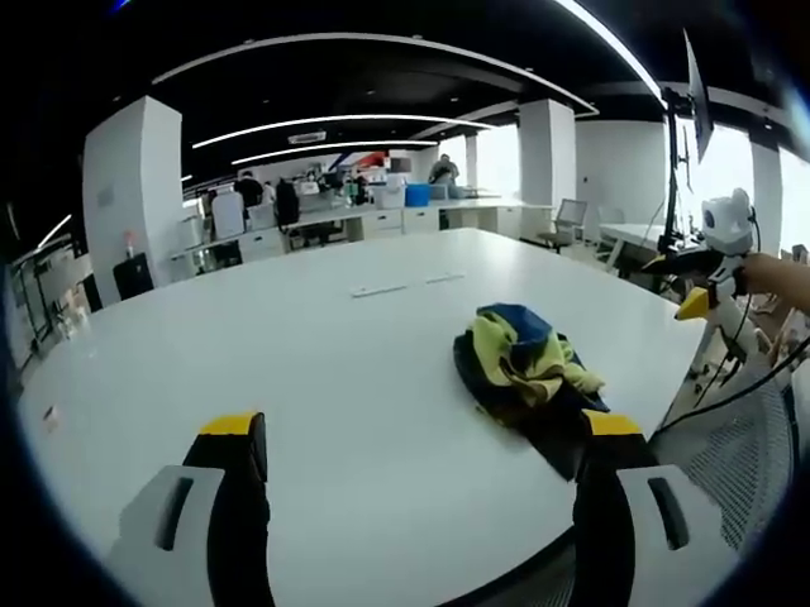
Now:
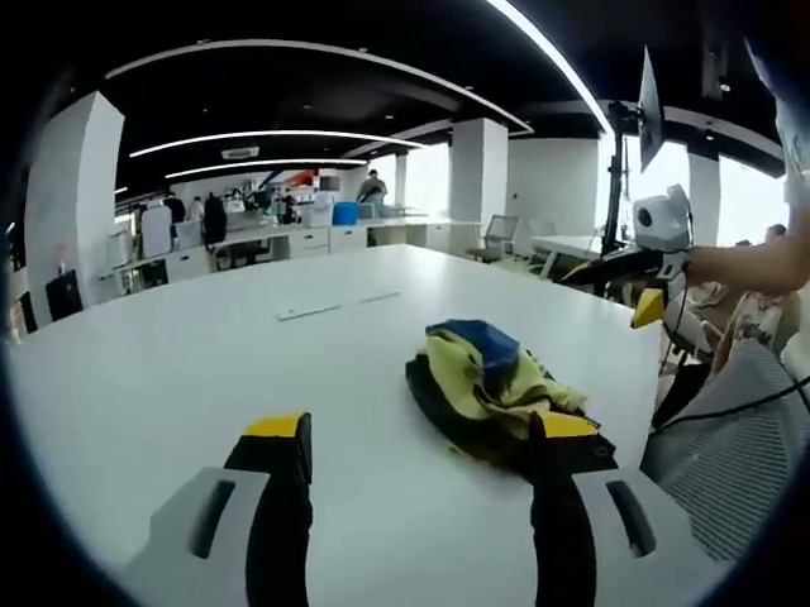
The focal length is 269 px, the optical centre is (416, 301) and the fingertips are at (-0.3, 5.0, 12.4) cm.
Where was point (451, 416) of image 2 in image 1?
[484, 385]
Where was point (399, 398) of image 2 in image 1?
[444, 369]
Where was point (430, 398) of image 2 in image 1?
[470, 370]
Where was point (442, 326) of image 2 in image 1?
[490, 308]
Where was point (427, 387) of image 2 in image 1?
[468, 360]
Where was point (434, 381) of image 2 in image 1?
[475, 354]
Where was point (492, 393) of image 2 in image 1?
[518, 367]
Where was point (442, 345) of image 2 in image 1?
[485, 324]
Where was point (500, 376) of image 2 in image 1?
[529, 354]
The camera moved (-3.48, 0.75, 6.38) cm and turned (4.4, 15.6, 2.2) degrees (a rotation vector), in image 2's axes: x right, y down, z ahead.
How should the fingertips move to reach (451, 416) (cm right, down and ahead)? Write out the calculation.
Match in image 1: (484, 385)
Lens distortion: small
Corrected for the turn = (484, 385) rotated by (-4.4, -15.6, -2.2) degrees = (414, 404)
Shift in x = 414 − 451 = -37 px
Pixels from centre = 414 − 416 = -2 px
Depth = (focal length × move right − pixels from centre × move ahead) / shift = (269 × (-3.48) − (-2) × 6.38) / (-37) = (-936.12 − (-12.76)) / (-37) = -923.36 / (-37) = 25.0 cm
Right of the camera ≈ 3.5 cm
Down from the camera ≈ 11.5 cm
Offset = (right, down, depth) − fingertips = (3.5, 11.5, 25.0) − (-0.3, 5.0, 12.4) = (3.8, 6.5, 12.6) cm
If I closed now, would that point be between the fingertips? no
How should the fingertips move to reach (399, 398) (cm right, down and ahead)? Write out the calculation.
Match in image 1: (444, 369)
Lens distortion: too large to triangulate
Estimated depth ≈ 29.3 cm
Right of the camera ≈ -2.0 cm
Down from the camera ≈ 11.2 cm
Offset = (right, down, depth) − fingertips = (-2.0, 11.2, 29.3) − (-0.3, 5.0, 12.4) = (-1.7, 6.2, 16.9) cm
If I closed now, would that point be between the fingertips? no
